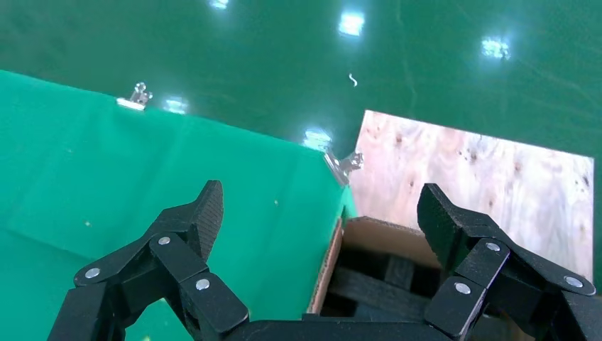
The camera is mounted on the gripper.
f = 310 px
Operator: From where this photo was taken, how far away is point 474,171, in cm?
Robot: 54.0 centimetres
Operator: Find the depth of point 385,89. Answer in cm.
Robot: 60.5 centimetres
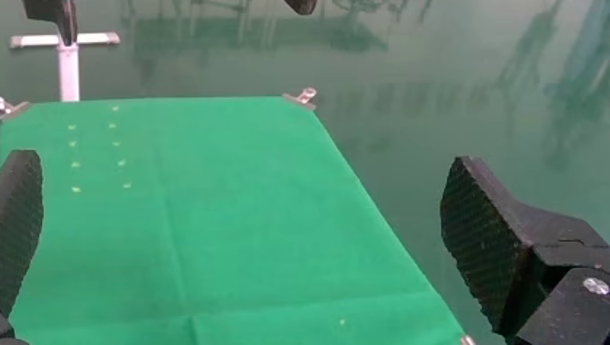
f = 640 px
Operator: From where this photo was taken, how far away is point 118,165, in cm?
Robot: 103.4 centimetres
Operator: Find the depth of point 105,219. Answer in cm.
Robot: 92.7 centimetres
